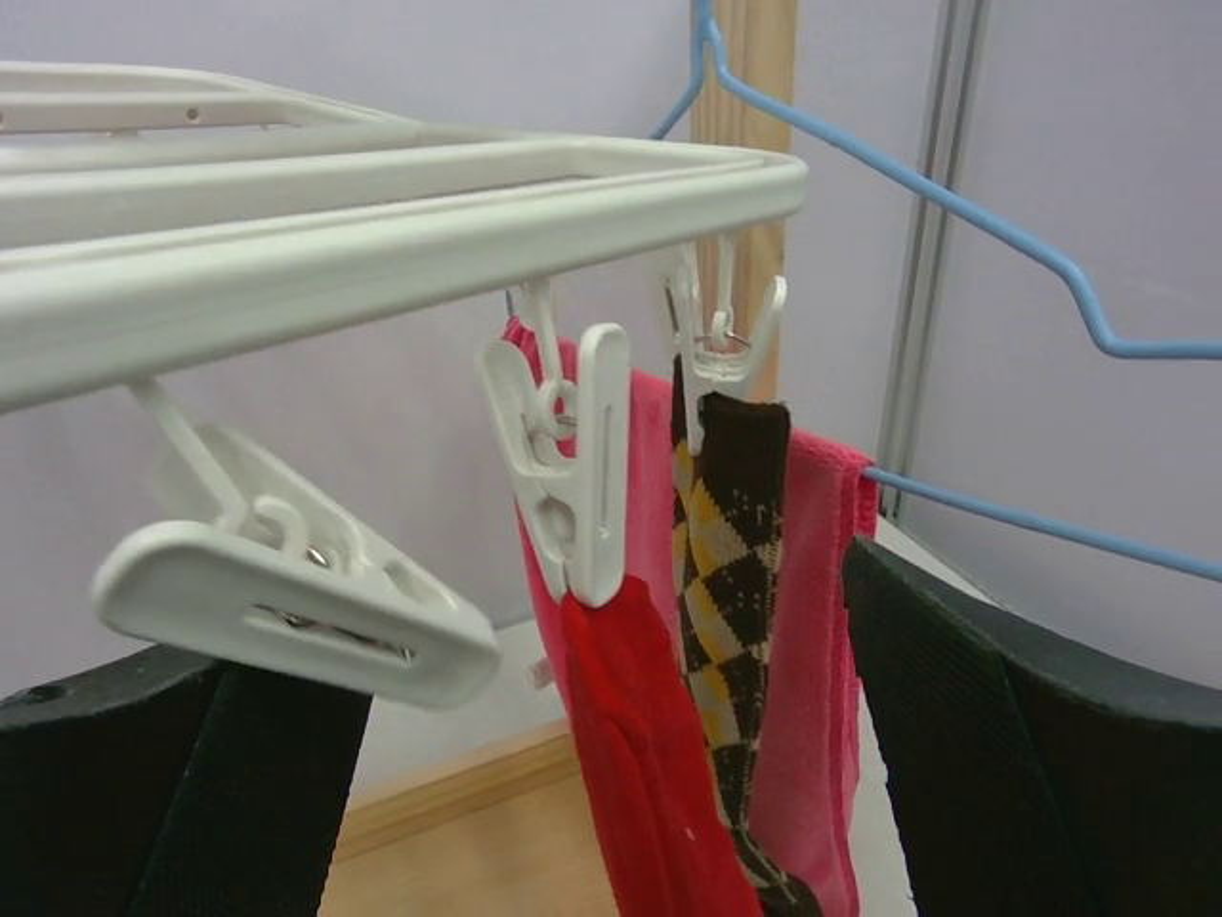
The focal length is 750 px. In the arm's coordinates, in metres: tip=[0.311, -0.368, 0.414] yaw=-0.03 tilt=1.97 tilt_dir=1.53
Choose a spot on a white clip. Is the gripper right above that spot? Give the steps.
White clip: pixel (569, 497)
Spot straight below the gripper: (612, 554)
Offset right in the picture ≈ -0.007 m
Offset up in the picture ≈ -0.003 m
Picture right, in the arm's axes = (cos(yaw), sin(yaw)) = (cos(-0.03), sin(-0.03)) = (1.000, -0.030)
Picture up, in the arm's axes = (-sin(yaw), cos(yaw)) = (0.030, 1.000)
Move = offset right × picture right + offset up × picture up = -0.007 × (1.000, -0.030) + (-0.003) × (0.030, 1.000) = (-0.007, -0.003) m
Goal = tip + move = (0.311, -0.368) + (-0.007, -0.003) = (0.304, -0.371) m
Length of the move = √((-0.007)² + (-0.003)²) = 0.008 m
Lined up (within 0.02 m)? 0.008 < 0.02, so yes
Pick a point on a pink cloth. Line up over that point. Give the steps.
Pink cloth: pixel (804, 788)
Spot straight below the gripper: (612, 554)
Offset right in the picture ≈ 0.075 m
Offset up in the picture ≈ 0.094 m, after correcting for the viewing angle (in raw pixels, the point is below the landing spot)
Picture right, in the arm's axes = (cos(yaw), sin(yaw)) = (cos(-0.03), sin(-0.03)) = (1.000, -0.030)
Picture up, in the arm's axes = (-sin(yaw), cos(yaw)) = (0.030, 1.000)
Move = offset right × picture right + offset up × picture up = 0.075 × (1.000, -0.030) + 0.094 × (0.030, 1.000) = (0.078, 0.092) m
Goal = tip + move = (0.311, -0.368) + (0.078, 0.092) = (0.389, -0.276) m
Length of the move = √(0.078² + 0.092²) = 0.121 m
Lined up before moving (within 0.02 m)? 0.121 ≥ 0.02, so no
